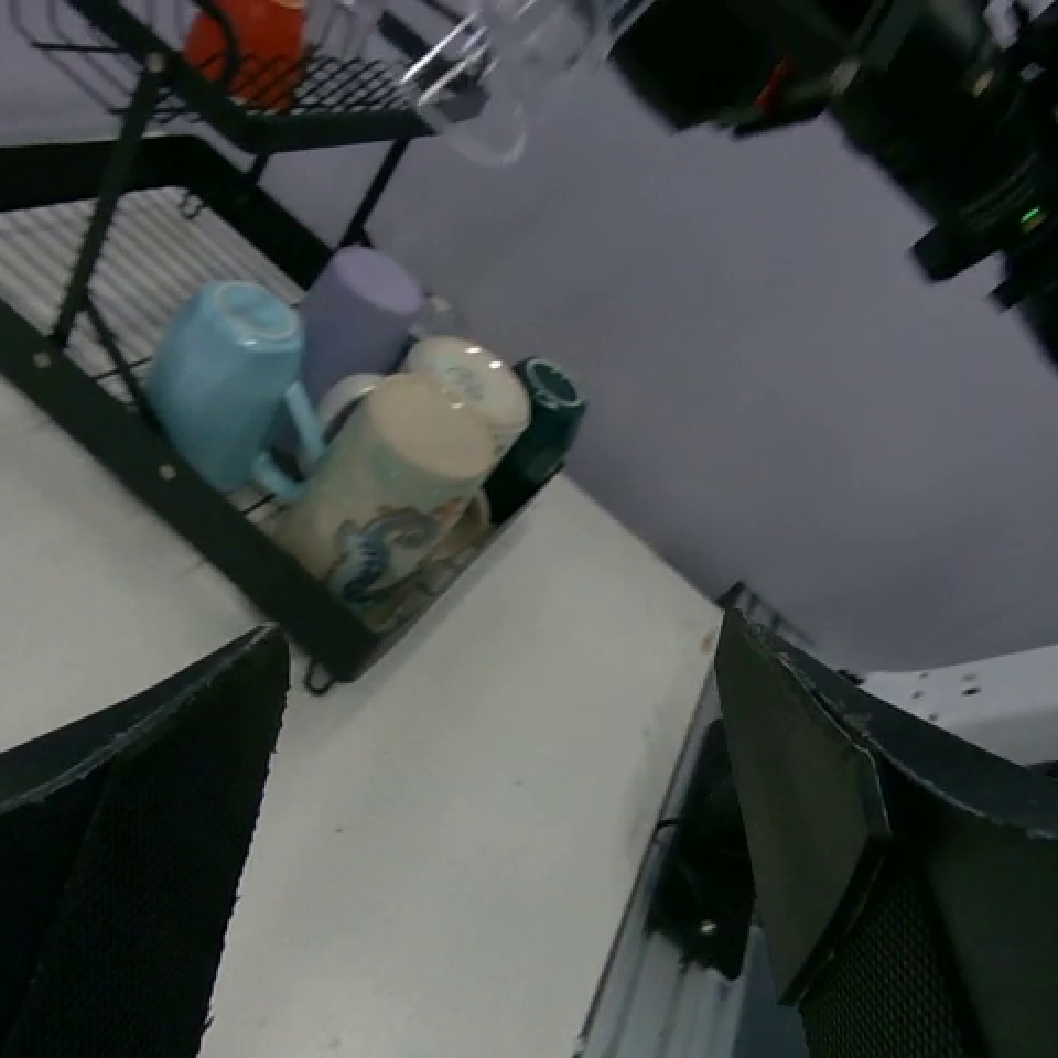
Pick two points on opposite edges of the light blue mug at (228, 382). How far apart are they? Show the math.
Physical span ≈ 12.4 cm
Endpoints: (209, 282), (248, 484)
Apparent span = √((248 - 209)² + (484 - 282)²) = 206 px
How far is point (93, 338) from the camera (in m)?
0.572
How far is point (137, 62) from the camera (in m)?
0.377
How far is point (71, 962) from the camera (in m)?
0.081
